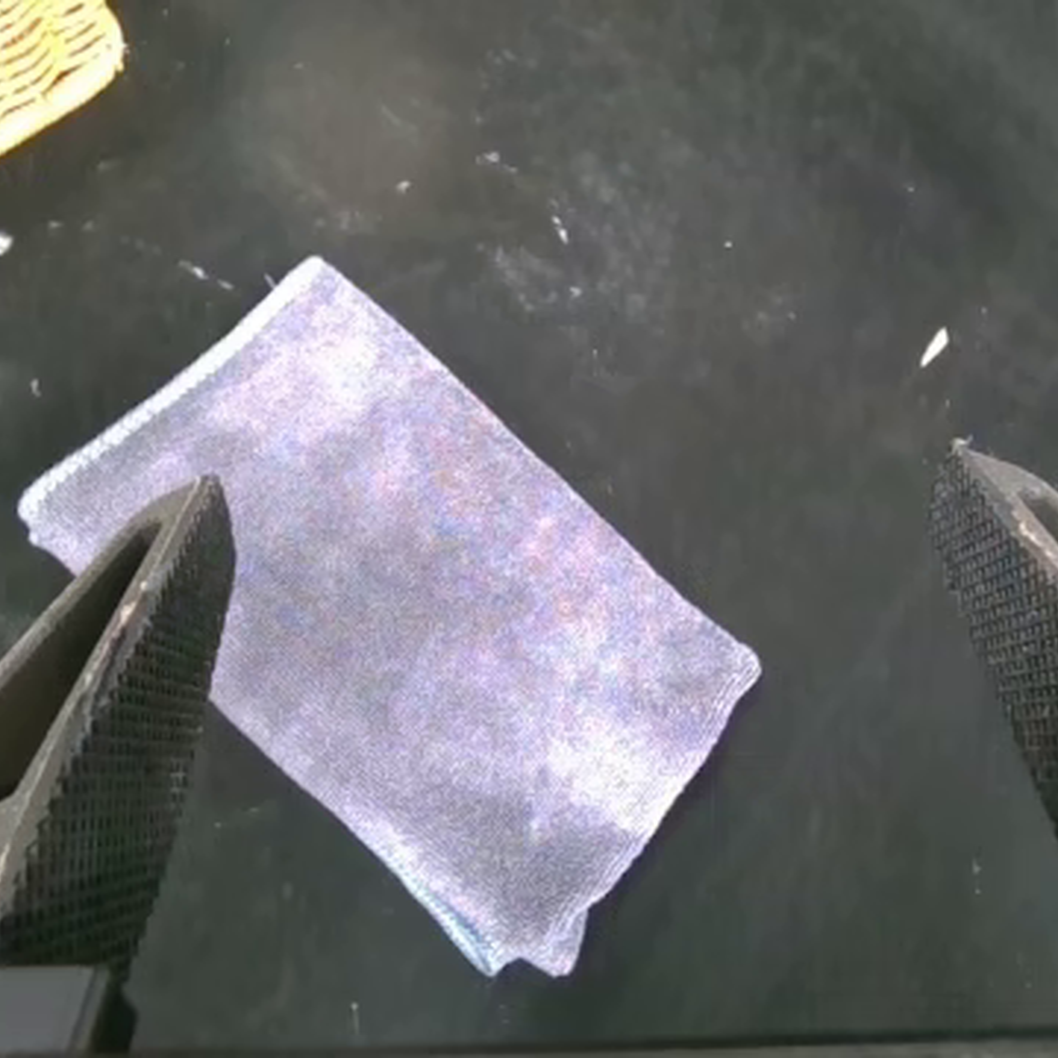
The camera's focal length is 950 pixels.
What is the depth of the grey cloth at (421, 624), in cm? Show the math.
Real size ≈ 17.8 cm
Edges: (171, 384), (644, 838)
Apparent size = √((644 − 171)² + (838 − 384)²) = 656 px
Distance from the camera = focal length × real size ÷ apparent size = 950 × 17.8 ÷ 656 = 25.8 cm
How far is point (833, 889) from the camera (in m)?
0.264
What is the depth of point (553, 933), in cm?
23.6
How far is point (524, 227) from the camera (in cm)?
32.4
